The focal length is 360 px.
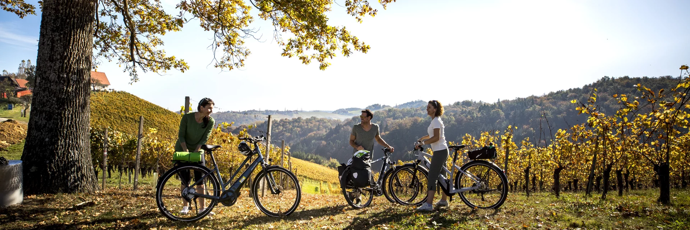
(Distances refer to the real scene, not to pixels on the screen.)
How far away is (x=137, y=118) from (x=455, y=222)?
50.7 m

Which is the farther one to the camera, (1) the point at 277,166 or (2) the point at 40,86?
(2) the point at 40,86

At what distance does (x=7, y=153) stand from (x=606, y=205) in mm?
25648

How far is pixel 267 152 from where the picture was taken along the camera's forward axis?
7.95m

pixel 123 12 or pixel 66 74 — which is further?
pixel 123 12

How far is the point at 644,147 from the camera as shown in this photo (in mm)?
9852

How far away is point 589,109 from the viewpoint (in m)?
7.54

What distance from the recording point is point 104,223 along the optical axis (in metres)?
4.41

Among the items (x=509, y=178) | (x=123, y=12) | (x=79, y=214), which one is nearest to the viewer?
(x=79, y=214)

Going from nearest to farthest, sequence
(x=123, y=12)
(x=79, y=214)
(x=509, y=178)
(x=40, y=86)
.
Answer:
1. (x=79, y=214)
2. (x=40, y=86)
3. (x=123, y=12)
4. (x=509, y=178)

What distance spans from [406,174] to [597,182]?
9055 mm

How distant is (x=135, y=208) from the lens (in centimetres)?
524

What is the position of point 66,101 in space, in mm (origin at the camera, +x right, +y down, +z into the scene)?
(-4716, -228, 6125)

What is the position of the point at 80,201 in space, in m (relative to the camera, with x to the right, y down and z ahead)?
(-4.00, 1.31, 5.47)

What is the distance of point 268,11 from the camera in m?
9.50

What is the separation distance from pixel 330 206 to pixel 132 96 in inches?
2176

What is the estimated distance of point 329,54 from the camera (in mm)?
10133

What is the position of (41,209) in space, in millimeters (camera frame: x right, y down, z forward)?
(-4129, 1282, 4918)

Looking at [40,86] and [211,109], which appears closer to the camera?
[211,109]

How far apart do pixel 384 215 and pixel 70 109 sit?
18.2 feet

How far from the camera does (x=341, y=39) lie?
9680 millimetres

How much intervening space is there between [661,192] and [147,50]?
13.1 m

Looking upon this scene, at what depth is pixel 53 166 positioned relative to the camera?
598 cm
